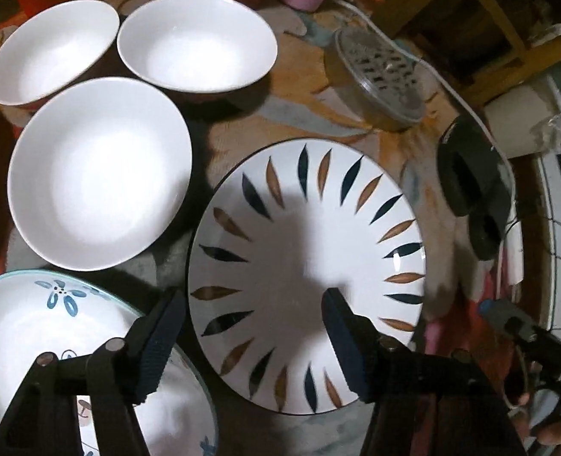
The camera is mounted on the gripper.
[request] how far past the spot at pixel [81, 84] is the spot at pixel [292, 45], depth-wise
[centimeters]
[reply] 13.2 cm.
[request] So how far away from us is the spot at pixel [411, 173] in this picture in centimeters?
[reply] 27.5 cm.
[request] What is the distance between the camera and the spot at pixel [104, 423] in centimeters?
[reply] 3.7 cm.
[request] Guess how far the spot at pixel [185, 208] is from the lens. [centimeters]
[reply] 16.9 cm.
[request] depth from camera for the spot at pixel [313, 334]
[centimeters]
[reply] 19.4 cm.
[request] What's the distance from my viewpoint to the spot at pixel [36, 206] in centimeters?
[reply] 9.9 cm.
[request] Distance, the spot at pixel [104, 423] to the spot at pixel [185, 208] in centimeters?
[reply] 14.6 cm.
